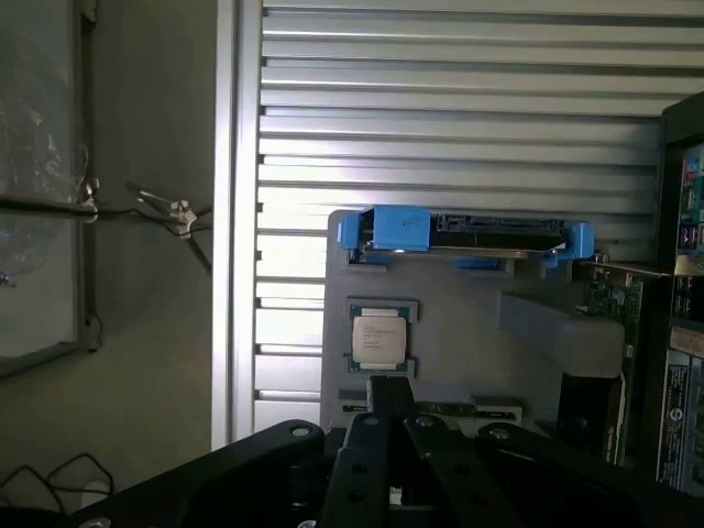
Comparing the spot at pixel [513, 381] with the spot at pixel [164, 387], the object at greater depth is the spot at pixel [164, 387].
